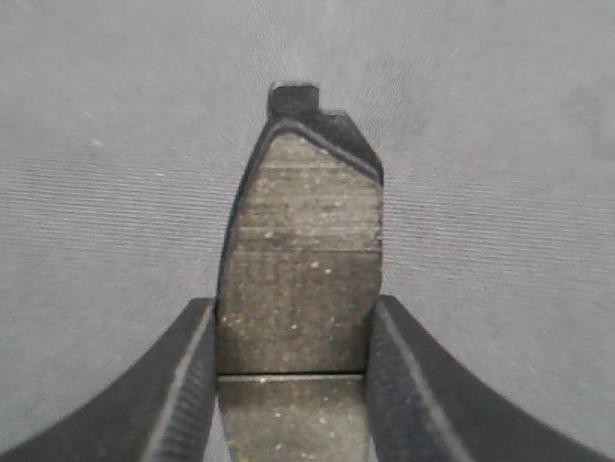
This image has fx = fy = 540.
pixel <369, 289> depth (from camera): 11.7cm
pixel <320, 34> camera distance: 31.8cm
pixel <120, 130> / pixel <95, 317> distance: 10.5cm
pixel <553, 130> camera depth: 29.8cm
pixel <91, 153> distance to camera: 30.2cm
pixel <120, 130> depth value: 30.5cm
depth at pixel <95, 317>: 27.8cm
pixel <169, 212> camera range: 29.1cm
